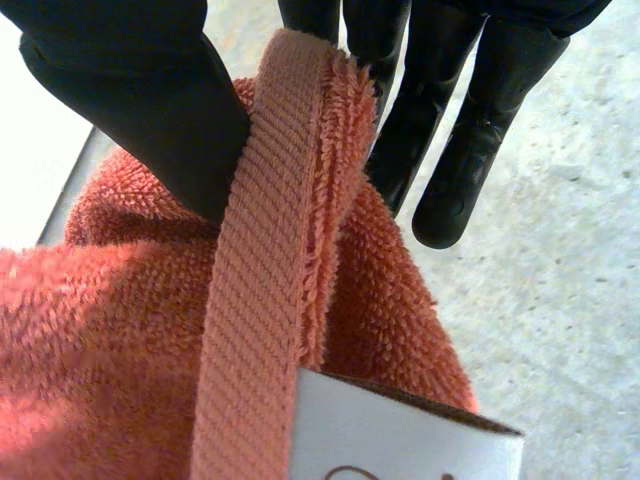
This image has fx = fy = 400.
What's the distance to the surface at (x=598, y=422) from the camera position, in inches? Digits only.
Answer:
20.3
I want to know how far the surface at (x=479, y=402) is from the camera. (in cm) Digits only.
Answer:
56.3
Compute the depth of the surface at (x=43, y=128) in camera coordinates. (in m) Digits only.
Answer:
0.779
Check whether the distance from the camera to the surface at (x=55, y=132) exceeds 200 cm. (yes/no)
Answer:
no
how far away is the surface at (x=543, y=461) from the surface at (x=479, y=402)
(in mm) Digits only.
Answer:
105
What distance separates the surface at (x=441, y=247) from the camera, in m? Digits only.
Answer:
0.518
